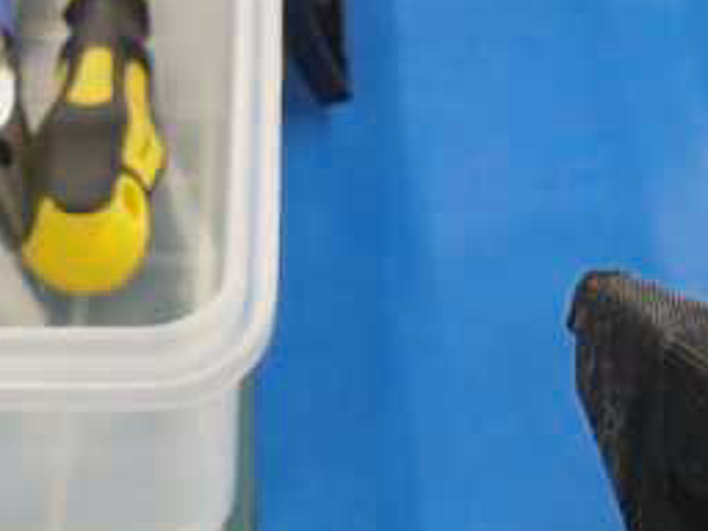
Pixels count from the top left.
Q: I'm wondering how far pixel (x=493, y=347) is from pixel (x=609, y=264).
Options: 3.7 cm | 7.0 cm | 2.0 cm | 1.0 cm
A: 3.7 cm
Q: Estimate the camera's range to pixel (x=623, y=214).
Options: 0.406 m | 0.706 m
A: 0.406 m
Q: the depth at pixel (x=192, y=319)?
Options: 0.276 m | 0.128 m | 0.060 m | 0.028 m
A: 0.276 m
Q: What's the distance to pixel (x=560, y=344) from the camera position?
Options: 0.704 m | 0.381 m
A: 0.381 m
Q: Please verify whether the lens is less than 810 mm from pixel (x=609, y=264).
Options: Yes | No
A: Yes
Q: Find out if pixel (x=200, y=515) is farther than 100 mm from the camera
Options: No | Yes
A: Yes
